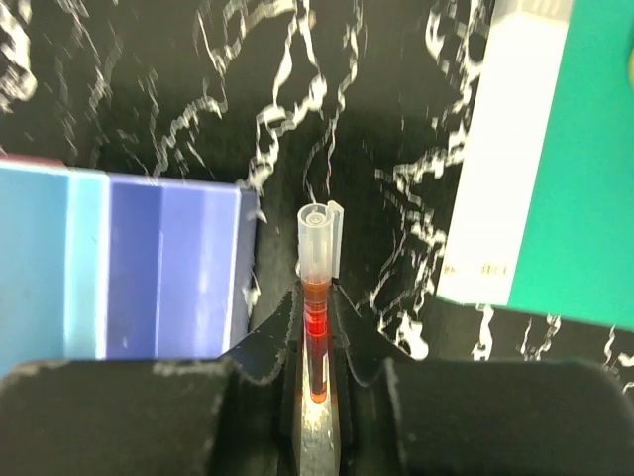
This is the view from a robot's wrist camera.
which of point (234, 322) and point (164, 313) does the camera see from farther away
point (164, 313)
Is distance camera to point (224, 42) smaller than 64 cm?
yes
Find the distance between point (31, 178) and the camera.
24.6 cm
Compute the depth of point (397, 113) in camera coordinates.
27.2 cm
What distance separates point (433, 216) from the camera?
27.9 cm
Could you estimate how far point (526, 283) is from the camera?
27.6 cm
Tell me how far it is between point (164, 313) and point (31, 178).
12.6 cm
